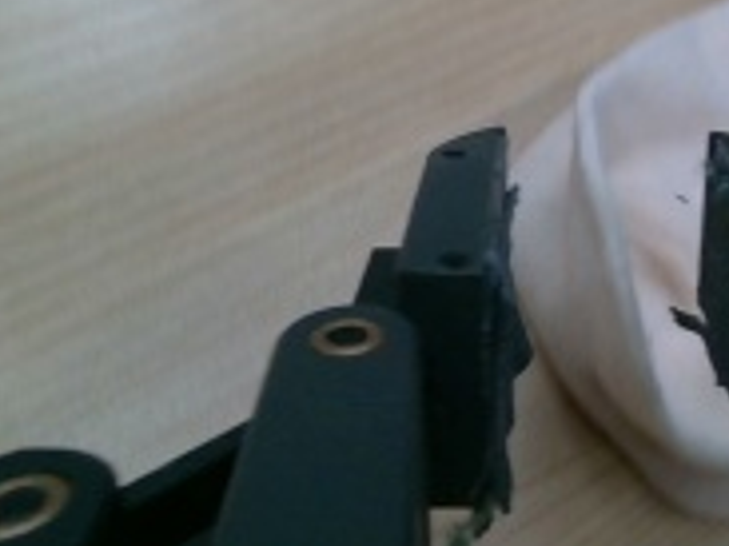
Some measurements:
> How far is the surface at 304,249 from the surface at 169,201? Use inches.
0.9 inches
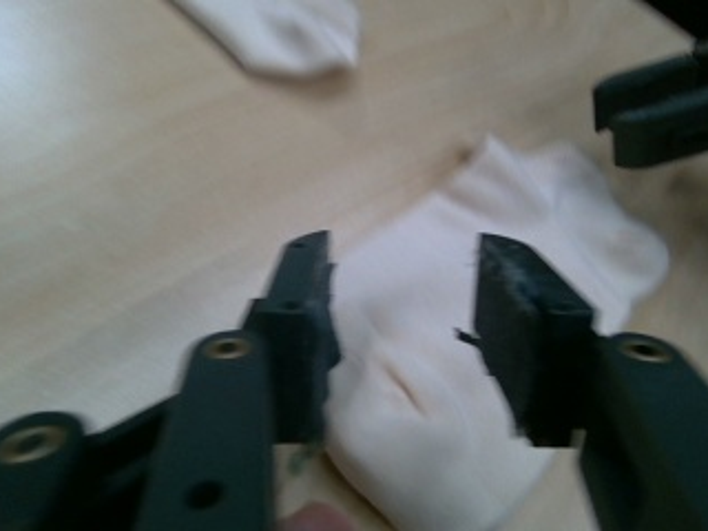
> How far is the surface at 392,346 from the sock seen at 441,321? Use inches.
0.8 inches
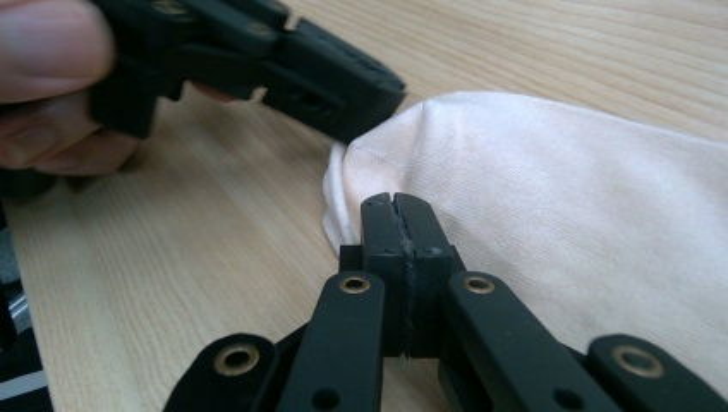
> How far is the sock seen at 558,198 from the surface at 615,206? Use inches.
0.6 inches
